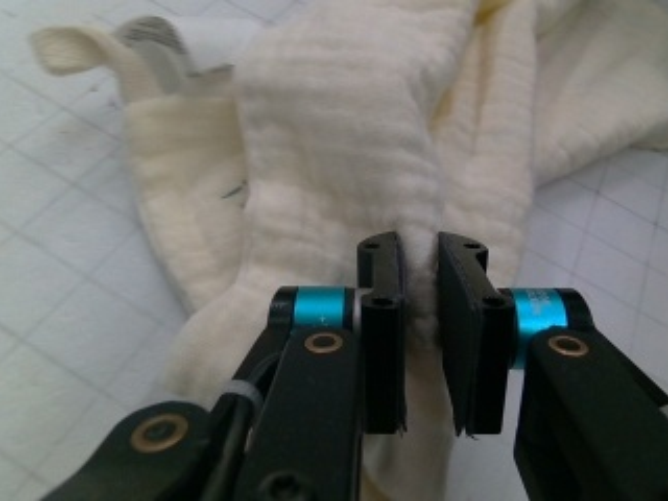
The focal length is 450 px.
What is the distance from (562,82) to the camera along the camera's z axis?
0.606 ft

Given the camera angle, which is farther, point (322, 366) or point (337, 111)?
point (337, 111)

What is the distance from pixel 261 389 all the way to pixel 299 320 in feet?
0.052

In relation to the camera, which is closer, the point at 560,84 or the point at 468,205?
the point at 468,205

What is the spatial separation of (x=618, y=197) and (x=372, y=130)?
0.109 metres

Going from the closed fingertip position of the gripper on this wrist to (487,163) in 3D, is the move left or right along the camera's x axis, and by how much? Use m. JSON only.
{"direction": "right", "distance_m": 0.026}

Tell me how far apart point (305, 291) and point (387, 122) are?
5.1 cm

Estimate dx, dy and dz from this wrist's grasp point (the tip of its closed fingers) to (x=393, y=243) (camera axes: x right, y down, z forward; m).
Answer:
(-0.007, -0.009, -0.016)

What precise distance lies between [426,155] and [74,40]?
0.295 ft

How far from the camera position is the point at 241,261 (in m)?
0.110

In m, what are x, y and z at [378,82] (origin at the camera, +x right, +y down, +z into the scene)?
(0.012, -0.043, 0.116)

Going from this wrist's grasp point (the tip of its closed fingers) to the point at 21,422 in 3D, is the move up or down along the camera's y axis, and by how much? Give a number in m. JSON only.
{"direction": "down", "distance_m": 0.031}

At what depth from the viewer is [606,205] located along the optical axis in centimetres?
15.7

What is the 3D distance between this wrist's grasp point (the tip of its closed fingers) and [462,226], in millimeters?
21

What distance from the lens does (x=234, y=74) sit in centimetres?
12.2

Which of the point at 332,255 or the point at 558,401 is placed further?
the point at 332,255

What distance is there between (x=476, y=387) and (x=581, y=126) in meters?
0.132

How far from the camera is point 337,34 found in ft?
0.411

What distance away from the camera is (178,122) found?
0.127 m

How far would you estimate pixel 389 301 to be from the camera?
0.076m

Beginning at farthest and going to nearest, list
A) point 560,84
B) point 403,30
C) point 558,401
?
point 560,84 > point 403,30 > point 558,401

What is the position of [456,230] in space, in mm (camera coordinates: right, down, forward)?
(32, -5, 116)

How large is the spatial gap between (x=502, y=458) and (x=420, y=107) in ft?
0.316

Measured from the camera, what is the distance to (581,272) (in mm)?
142

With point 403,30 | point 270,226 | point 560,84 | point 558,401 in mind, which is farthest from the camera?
point 560,84

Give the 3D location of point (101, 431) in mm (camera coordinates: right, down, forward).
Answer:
(-53, 41, 107)

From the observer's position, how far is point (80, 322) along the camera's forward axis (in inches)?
4.68
